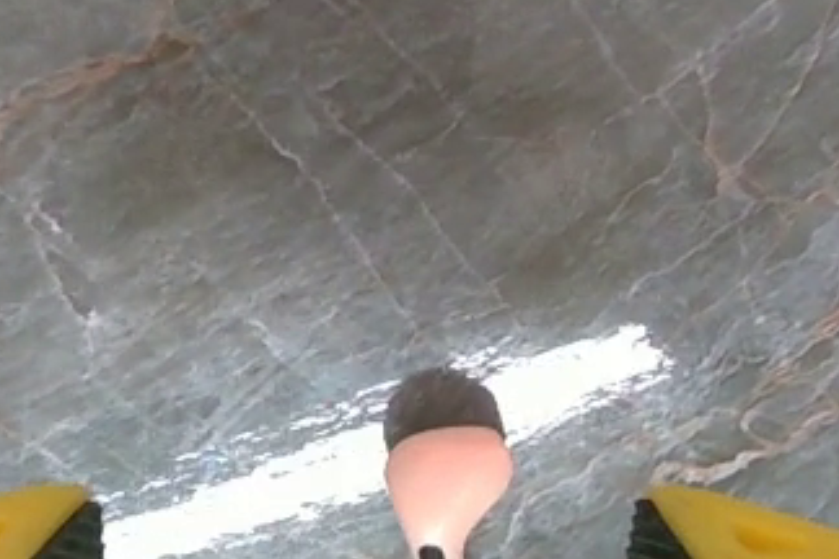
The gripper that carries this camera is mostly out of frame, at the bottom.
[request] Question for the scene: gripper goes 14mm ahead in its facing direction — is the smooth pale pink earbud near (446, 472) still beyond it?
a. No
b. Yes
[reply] b. Yes
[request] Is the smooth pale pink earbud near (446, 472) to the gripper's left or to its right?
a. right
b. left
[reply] a. right
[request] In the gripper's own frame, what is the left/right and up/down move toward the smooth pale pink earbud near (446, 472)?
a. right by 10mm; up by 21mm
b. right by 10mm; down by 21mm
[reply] b. right by 10mm; down by 21mm
